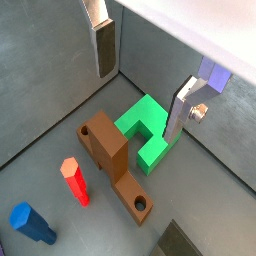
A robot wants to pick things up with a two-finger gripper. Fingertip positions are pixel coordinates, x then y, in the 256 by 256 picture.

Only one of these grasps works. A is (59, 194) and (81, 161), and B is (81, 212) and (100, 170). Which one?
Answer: A

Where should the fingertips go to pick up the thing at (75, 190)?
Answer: [[61, 192], [88, 169]]

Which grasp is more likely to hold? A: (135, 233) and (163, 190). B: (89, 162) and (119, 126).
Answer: B

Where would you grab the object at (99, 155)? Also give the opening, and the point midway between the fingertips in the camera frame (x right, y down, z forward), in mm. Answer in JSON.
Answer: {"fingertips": [[93, 167], [125, 135]], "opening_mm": 65, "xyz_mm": [-22, 25, 245]}

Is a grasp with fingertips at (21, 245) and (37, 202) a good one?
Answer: Yes

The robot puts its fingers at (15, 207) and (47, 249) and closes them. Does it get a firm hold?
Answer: Yes

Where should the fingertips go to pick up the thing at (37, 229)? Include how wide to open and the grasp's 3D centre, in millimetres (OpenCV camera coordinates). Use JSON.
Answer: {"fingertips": [[19, 248], [44, 201]], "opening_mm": 44, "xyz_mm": [-117, 90, 197]}

